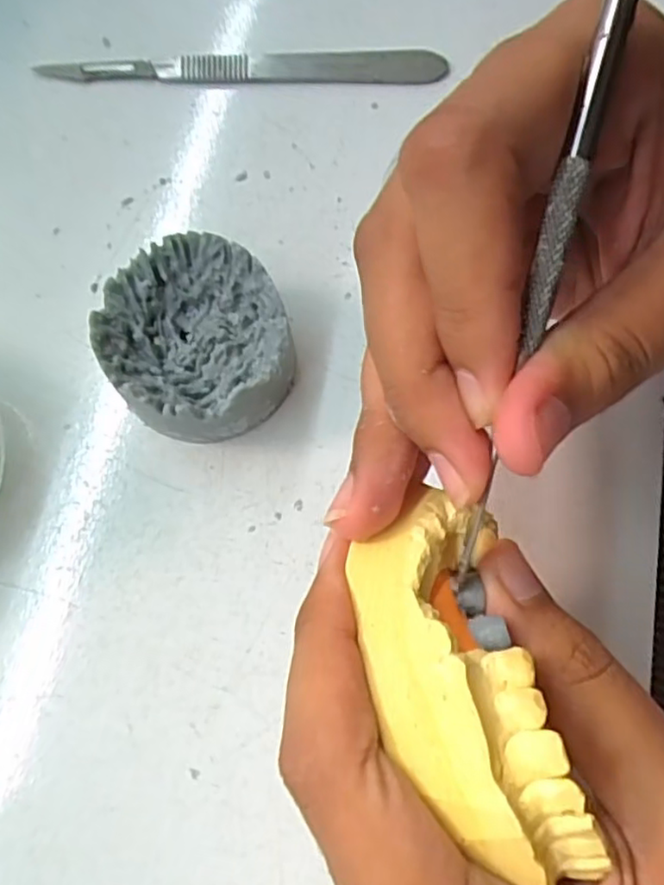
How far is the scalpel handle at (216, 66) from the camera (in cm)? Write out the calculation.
Edges: (33, 68), (448, 66)
True size ≈ 14.3 cm
Size in the image = √((448 - 33)² + (68 - 66)²) = 415 px
Focal length ≈ 650 px
Depth = focal length · true size / size in the image = 650 · 14.3 / 415 = 22.4 cm
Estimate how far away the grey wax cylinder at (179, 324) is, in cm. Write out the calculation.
Edges: (194, 231), (194, 443)
True size ≈ 6.0 cm
Size in the image = 443 - 231 = 212 px
Depth = focal length · true size / size in the image = 650 · 6.0 / 212 = 18.4 cm
